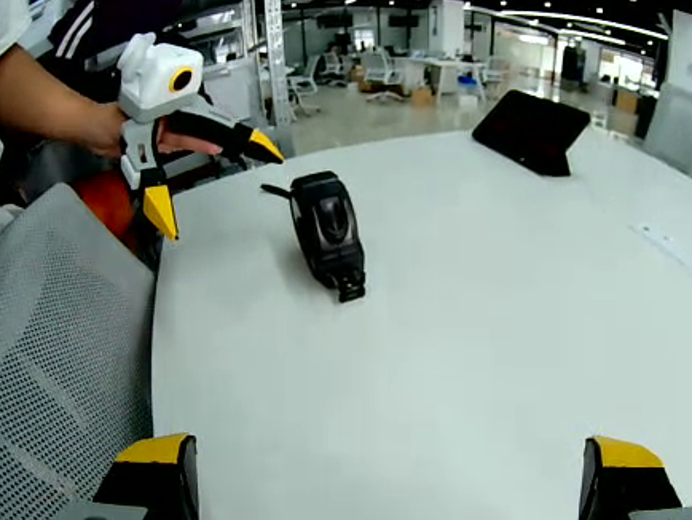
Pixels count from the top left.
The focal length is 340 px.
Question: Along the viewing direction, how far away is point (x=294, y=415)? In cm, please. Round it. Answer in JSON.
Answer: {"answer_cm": 20}

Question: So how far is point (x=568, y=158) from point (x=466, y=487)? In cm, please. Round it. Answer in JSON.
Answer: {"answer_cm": 60}

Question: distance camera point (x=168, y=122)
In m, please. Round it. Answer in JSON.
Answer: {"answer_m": 0.30}

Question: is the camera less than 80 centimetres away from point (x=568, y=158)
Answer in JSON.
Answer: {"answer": true}

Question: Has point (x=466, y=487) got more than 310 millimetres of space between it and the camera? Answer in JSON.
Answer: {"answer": false}

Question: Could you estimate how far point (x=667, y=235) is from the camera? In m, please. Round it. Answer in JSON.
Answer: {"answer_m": 0.30}

